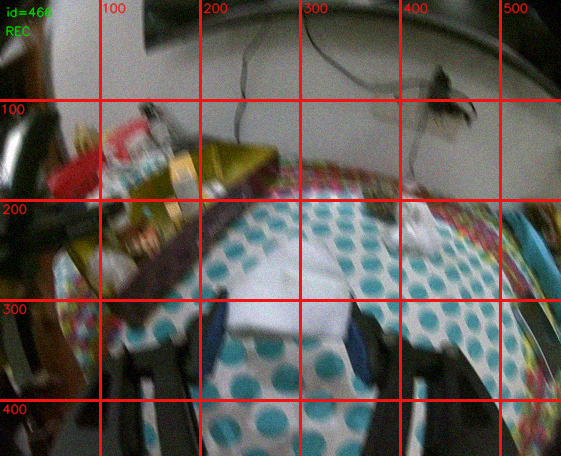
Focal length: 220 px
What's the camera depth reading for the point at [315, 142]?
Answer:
17.4 inches.
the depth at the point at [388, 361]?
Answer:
2.3 inches.
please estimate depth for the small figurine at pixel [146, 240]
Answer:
8.7 inches.
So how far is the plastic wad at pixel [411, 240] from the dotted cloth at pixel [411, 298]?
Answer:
2.9 inches.
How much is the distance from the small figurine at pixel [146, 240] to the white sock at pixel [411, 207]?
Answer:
12.8 inches.
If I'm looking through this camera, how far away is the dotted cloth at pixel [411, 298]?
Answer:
7.8 inches.
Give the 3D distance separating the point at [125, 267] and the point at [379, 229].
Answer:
12.2 inches.
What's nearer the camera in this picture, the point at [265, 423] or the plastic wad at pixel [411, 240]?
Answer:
The point at [265, 423].
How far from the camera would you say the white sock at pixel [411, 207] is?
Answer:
9.9 inches.
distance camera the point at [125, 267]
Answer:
7.4 inches.
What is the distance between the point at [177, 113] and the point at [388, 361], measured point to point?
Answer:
27.2 inches.
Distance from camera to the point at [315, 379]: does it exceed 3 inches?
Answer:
Yes.
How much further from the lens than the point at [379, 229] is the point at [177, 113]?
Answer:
9.9 inches.
